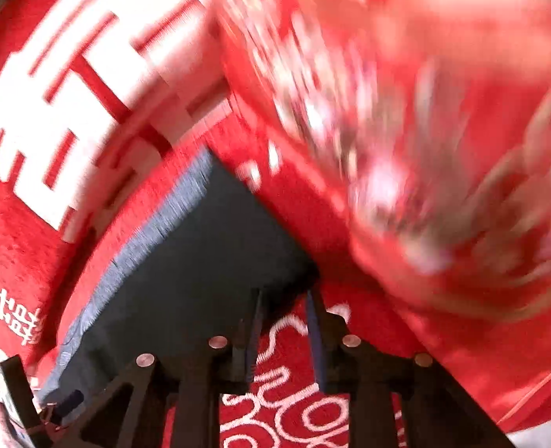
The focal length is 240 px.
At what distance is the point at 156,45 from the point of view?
172 mm

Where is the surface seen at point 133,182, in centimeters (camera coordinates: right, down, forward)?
(-19.2, -5.8, 28.4)

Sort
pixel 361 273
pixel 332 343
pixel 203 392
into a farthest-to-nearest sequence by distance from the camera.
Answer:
pixel 361 273
pixel 332 343
pixel 203 392

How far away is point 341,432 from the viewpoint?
13.5 centimetres

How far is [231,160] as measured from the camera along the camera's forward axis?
0.805ft

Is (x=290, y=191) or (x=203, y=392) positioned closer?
(x=203, y=392)

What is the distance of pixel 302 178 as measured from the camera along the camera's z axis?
0.21 metres

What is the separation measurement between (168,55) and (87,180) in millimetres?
174

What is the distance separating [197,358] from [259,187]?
17.3 cm

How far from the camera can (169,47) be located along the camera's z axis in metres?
0.18

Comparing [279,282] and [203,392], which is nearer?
[203,392]

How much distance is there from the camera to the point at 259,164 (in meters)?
0.23

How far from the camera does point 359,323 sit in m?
0.16

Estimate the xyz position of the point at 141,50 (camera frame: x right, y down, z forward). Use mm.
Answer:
(-135, -174, 166)

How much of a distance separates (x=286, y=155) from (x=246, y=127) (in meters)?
0.07

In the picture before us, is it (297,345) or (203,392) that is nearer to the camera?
(203,392)

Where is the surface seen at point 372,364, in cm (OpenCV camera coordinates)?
(2.9, 4.2, 6.0)

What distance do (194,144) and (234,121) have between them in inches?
2.19

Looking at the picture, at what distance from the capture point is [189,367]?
63 millimetres

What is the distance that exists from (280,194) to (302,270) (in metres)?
0.07

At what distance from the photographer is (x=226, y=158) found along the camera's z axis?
0.815ft

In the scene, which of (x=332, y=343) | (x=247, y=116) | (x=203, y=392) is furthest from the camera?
(x=247, y=116)

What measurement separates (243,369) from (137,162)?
290 millimetres
